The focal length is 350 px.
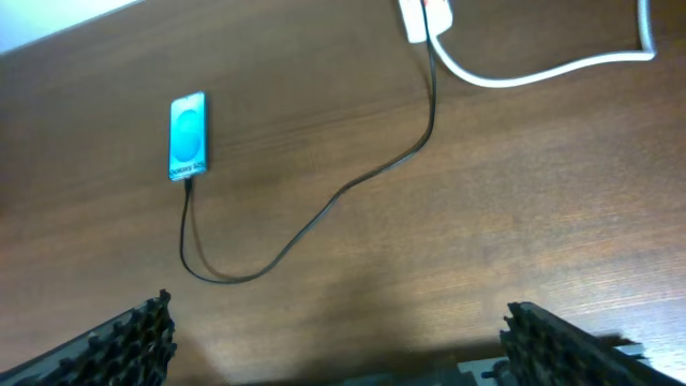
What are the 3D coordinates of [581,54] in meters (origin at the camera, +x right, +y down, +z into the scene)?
(0.310, -0.177, 0.442)

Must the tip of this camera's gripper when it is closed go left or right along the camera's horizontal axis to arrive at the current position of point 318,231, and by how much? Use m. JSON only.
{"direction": "left", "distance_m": 0.028}

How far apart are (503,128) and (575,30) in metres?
0.167

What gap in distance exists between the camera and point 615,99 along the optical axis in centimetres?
41.5

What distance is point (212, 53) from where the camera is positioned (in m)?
0.617

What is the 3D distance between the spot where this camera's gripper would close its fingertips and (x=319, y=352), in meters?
0.362

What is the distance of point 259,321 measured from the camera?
0.450 meters

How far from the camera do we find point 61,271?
0.561 meters

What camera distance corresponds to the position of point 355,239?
448mm

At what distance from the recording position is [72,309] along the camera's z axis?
533 mm

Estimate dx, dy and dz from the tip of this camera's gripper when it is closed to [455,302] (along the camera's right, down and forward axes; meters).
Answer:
(0.132, 0.092, 0.302)

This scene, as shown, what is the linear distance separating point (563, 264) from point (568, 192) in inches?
3.28

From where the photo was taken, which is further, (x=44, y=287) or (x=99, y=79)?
(x=99, y=79)

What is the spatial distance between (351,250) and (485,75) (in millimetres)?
296

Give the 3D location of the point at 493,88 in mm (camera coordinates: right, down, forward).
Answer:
(204, -137, 460)

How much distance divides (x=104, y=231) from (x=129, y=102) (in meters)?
0.241

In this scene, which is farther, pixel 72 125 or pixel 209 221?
pixel 72 125

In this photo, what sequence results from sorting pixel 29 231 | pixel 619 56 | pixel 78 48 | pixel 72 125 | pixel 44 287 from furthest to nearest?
pixel 78 48 > pixel 72 125 > pixel 29 231 > pixel 44 287 > pixel 619 56

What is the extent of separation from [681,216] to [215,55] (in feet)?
2.249

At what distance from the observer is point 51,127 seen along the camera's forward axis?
67.4cm

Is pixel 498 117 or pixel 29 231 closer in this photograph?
pixel 498 117

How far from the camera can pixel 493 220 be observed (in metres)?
0.412

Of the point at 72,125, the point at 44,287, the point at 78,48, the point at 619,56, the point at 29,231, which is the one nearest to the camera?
the point at 619,56

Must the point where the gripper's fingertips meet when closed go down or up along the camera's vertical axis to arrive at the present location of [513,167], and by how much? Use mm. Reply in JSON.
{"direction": "up", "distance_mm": 64}

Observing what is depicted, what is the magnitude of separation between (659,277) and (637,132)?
0.536 feet

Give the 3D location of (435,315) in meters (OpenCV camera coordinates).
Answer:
(0.110, 0.142, 0.398)

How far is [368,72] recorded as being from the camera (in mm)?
519
